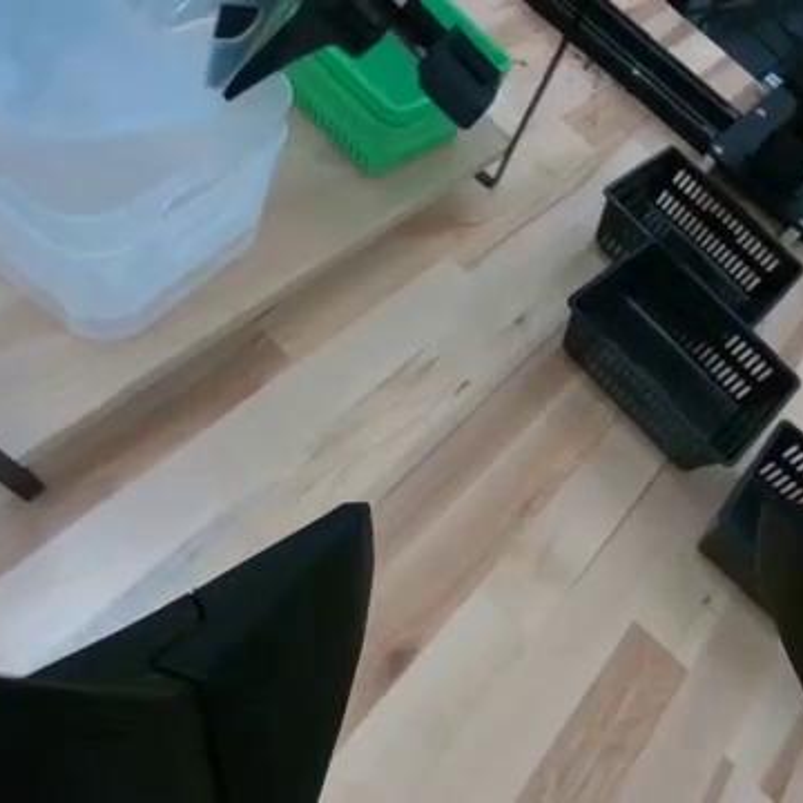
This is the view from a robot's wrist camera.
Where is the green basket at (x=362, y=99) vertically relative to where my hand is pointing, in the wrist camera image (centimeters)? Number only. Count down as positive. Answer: -8.3
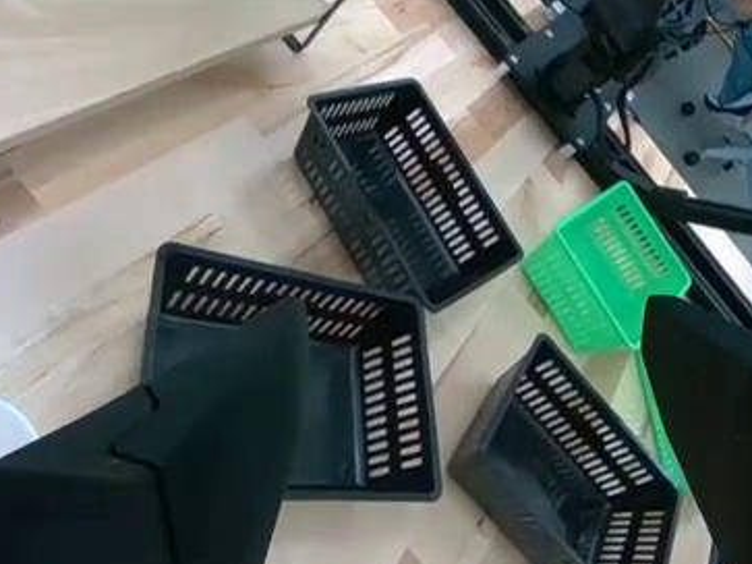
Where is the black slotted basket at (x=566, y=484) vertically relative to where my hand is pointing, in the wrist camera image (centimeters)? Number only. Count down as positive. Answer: 29.2
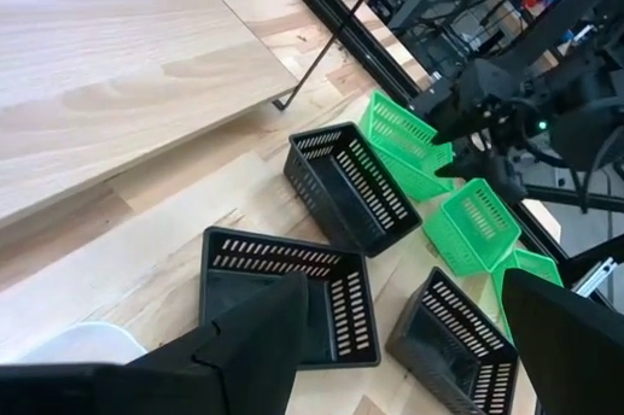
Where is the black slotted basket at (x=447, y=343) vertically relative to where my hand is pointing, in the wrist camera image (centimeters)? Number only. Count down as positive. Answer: 25.4
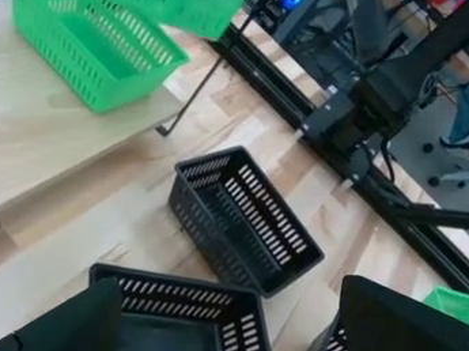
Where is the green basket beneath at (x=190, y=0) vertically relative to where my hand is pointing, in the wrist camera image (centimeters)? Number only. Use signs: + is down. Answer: -10.0
